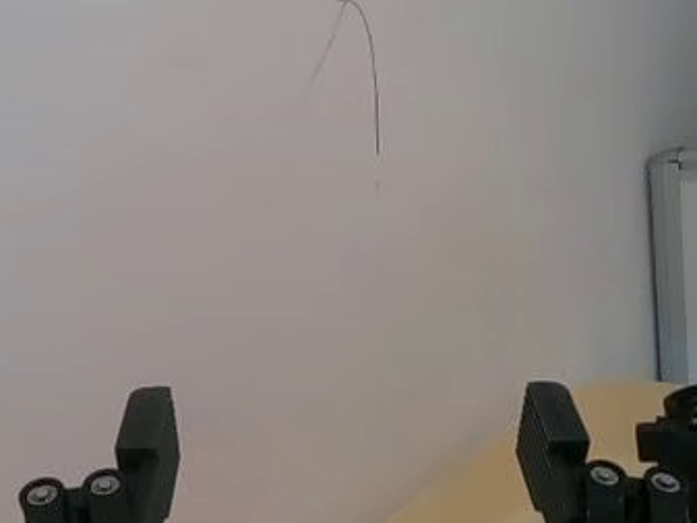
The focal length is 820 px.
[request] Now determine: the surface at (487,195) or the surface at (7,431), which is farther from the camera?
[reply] surface at (487,195)
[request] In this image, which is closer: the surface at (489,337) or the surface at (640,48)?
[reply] surface at (489,337)
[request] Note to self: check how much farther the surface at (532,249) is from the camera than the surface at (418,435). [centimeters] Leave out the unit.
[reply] 12.2
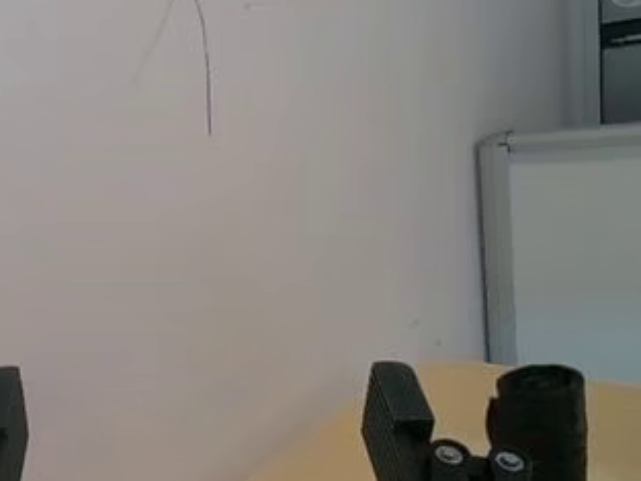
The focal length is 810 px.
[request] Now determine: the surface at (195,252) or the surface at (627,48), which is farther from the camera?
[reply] surface at (627,48)
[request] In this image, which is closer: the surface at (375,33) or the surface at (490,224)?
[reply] surface at (375,33)
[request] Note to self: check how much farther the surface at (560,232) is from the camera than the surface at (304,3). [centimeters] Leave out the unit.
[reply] 28.6
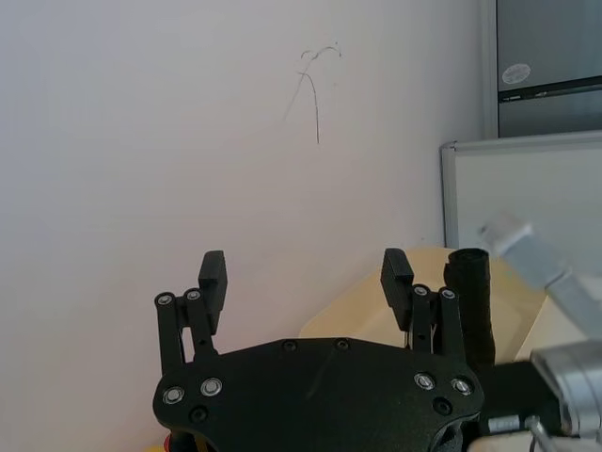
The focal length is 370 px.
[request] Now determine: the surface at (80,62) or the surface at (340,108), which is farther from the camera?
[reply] surface at (340,108)
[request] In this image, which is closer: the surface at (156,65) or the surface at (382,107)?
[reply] surface at (156,65)
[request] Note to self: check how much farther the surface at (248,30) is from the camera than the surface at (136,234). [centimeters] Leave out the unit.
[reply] 7.5
